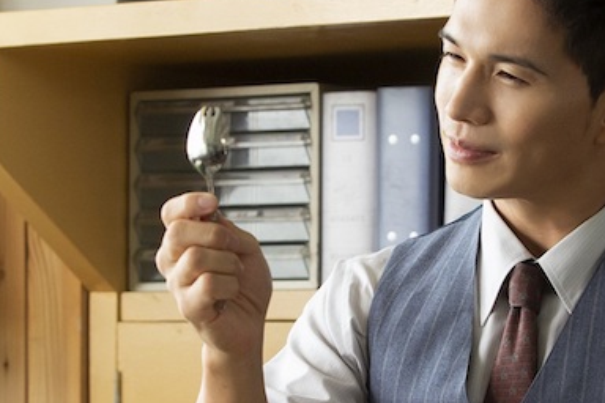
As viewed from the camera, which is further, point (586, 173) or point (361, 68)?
point (361, 68)

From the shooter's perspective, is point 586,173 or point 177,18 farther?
point 177,18

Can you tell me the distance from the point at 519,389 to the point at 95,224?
4.08 ft

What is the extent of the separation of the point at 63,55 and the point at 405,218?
530mm

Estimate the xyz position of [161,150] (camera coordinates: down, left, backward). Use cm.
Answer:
(-7, 20, -279)

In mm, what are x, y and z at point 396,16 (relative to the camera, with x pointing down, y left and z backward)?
(-226, -115, -2360)

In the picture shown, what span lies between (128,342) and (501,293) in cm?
115

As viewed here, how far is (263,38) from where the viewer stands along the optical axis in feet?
8.25

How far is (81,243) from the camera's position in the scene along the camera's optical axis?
2.70m

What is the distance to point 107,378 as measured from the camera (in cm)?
273

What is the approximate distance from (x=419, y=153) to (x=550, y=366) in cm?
97

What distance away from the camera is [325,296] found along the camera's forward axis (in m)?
1.75

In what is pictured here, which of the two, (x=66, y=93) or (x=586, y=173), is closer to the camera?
(x=586, y=173)

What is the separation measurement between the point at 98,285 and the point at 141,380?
153 millimetres

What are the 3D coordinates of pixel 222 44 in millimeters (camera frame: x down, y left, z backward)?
(-207, 105, -2573)

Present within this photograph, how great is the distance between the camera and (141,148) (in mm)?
2804

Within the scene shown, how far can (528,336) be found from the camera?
161 cm

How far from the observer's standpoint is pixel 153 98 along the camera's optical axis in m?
2.78

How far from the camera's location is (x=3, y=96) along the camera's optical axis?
261 cm

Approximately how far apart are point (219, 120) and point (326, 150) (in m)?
1.22

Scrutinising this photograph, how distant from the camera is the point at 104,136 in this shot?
9.12ft
